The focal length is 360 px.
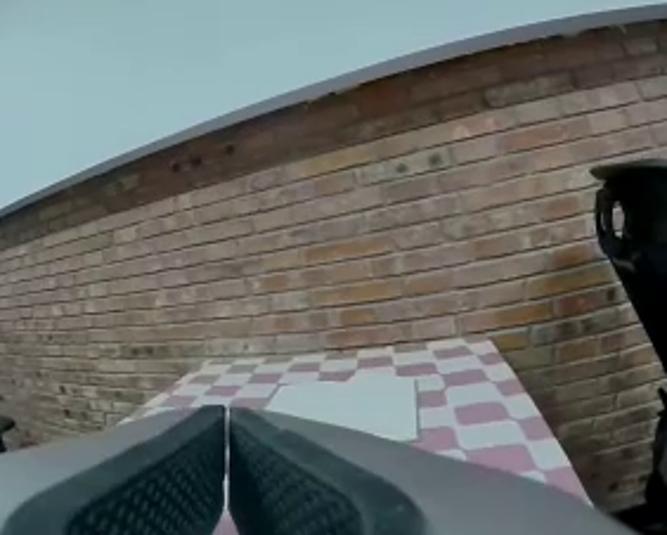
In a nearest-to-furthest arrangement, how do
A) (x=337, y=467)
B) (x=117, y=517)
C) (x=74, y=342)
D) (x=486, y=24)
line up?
(x=117, y=517), (x=337, y=467), (x=486, y=24), (x=74, y=342)

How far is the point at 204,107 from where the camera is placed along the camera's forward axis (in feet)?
2.707

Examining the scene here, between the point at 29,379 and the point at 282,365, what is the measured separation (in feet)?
4.395

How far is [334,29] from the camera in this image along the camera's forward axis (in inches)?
29.50

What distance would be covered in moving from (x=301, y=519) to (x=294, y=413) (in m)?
0.645

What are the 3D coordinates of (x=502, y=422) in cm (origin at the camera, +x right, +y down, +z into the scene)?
(26.8, 23.8, 54.7)

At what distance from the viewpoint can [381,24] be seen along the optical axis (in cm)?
73.4

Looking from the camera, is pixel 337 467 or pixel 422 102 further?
pixel 422 102

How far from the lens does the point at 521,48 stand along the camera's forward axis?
32.14 inches

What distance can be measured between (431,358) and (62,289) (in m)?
1.331

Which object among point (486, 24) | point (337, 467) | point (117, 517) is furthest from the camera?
point (486, 24)

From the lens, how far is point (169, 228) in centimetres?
103.8

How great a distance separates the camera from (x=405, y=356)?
35.24 inches

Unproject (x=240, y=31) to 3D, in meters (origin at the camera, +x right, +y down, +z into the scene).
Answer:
(-0.211, -0.605, 0.779)

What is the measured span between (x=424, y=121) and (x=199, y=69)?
1.975ft

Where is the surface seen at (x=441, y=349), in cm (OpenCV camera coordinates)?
(26.5, 19.8, 89.8)

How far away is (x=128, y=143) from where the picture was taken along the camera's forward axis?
2.865 feet

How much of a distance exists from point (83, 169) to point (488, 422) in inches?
47.83

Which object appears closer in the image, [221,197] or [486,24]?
[486,24]

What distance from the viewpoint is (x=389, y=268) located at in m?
0.948

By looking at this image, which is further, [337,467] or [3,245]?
[3,245]

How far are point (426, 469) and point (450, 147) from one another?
915mm

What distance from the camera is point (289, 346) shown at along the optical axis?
3.343ft
